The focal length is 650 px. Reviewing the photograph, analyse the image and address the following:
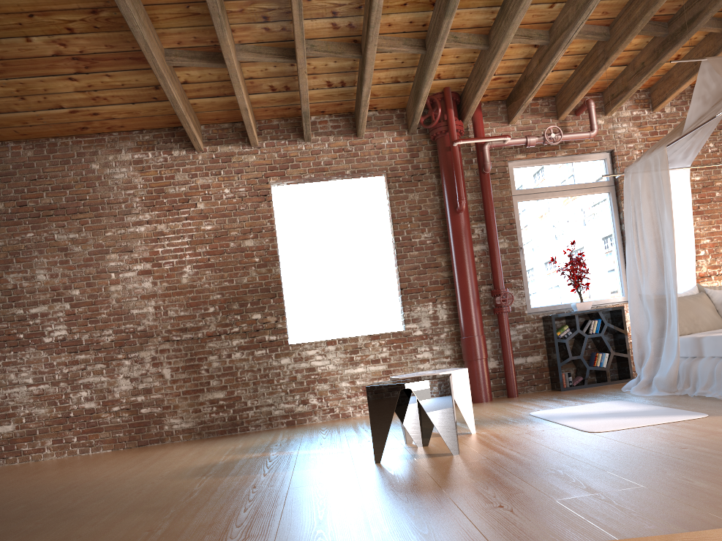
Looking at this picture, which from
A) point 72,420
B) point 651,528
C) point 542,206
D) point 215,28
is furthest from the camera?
point 542,206

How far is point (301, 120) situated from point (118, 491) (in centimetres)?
453

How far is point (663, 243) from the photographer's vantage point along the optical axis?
5.53 meters

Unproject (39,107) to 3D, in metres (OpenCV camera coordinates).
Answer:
(-3.07, -1.54, 6.51)

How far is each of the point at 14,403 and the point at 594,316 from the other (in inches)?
247

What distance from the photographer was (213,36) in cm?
563

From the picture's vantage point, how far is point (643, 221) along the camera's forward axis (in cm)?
574

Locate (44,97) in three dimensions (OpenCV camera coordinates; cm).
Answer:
(-294, -159, 633)

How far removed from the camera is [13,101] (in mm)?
6332

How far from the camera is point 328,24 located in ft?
18.5

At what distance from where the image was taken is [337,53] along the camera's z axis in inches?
232

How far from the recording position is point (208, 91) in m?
6.56

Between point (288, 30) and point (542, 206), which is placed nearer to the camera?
point (288, 30)

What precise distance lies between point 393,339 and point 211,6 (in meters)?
3.79

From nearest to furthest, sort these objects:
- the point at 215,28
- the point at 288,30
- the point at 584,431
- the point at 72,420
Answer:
the point at 584,431 → the point at 215,28 → the point at 288,30 → the point at 72,420

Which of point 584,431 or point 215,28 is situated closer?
point 584,431

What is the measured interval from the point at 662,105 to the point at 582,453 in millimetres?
5497

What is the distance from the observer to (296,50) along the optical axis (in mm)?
5449

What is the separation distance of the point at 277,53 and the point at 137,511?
4.03m

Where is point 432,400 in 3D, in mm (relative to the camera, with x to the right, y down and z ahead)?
(442, 795, 3883)

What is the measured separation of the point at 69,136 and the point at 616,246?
6219 millimetres

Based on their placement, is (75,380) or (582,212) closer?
(75,380)

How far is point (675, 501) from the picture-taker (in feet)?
7.56
